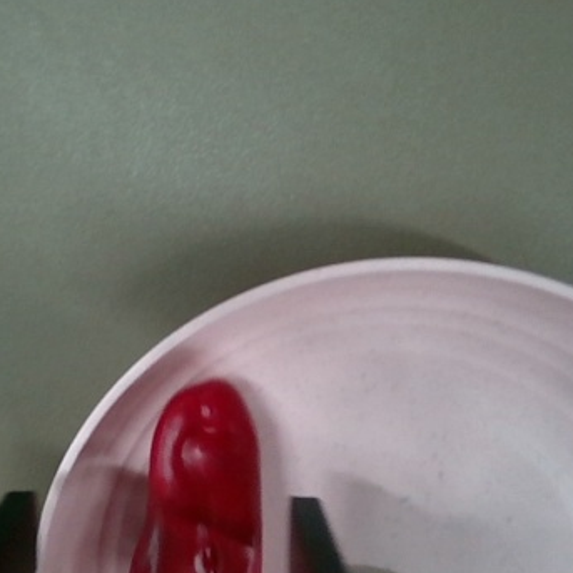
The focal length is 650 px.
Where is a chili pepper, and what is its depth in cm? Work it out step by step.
Pixel: (197, 538)
Endpoints: (139, 537), (261, 543)
Size in the image = √((261 − 139)² + (543 − 537)²) = 122 px
True size ≈ 3.2 cm
Distance from the camera = focal length × true size ÷ size in the image = 650 × 3.2 ÷ 122 = 17.0 cm
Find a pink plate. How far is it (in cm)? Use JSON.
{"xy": [498, 450], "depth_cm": 17.4}
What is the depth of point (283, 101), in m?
0.177
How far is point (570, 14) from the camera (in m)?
0.166
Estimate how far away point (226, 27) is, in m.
0.177
